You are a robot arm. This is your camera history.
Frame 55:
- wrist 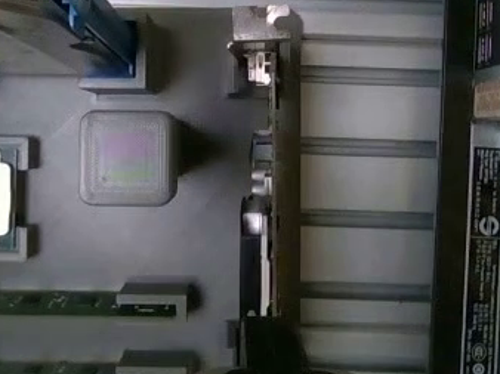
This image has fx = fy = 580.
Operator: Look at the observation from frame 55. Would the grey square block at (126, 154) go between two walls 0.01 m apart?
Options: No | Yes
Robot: No
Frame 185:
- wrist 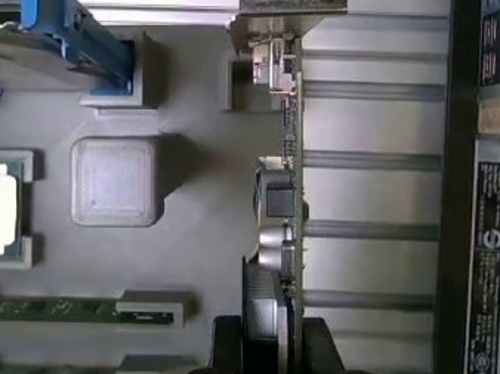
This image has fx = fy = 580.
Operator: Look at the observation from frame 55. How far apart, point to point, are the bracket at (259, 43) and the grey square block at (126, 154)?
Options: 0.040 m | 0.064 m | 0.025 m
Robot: 0.064 m
